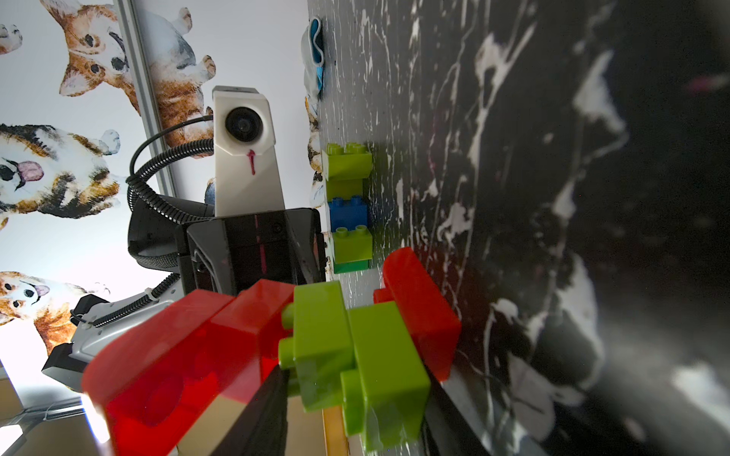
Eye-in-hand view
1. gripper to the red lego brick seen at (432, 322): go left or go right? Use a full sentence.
Compared with the jaws, the red lego brick seen at (432, 322) is off to the right.
